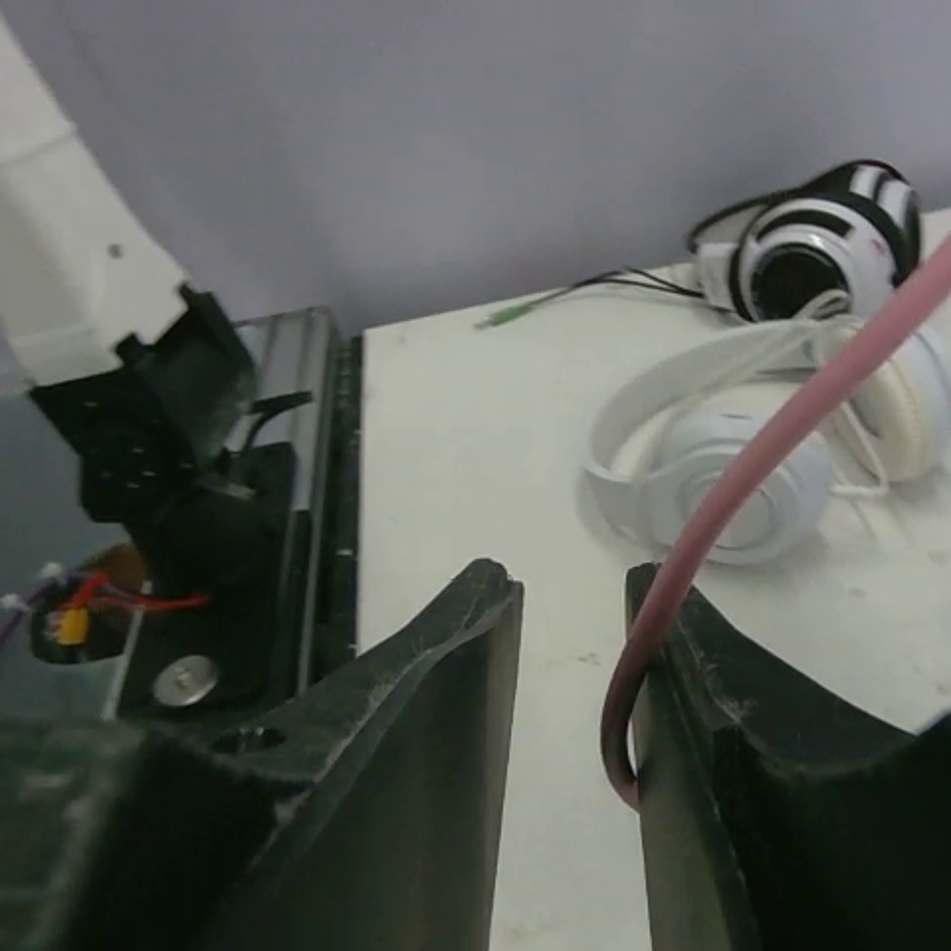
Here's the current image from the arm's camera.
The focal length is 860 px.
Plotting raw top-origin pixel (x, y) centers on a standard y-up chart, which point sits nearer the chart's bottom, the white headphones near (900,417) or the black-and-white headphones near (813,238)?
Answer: the black-and-white headphones
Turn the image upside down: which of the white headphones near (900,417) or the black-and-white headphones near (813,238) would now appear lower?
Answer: the black-and-white headphones
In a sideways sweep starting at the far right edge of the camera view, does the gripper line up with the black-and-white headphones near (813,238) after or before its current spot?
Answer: before
